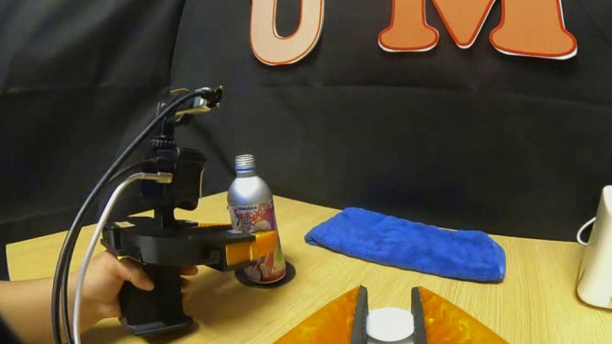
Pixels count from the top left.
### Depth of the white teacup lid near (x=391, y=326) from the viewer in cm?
11.0 centimeters.

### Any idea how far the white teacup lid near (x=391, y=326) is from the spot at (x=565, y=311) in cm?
33.0 centimeters.

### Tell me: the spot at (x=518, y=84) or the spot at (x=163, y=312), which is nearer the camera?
The spot at (x=163, y=312).

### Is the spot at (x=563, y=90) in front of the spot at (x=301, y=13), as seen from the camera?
Yes.

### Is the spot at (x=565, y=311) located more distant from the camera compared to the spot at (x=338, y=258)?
No.

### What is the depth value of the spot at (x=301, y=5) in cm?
61.5 centimeters.

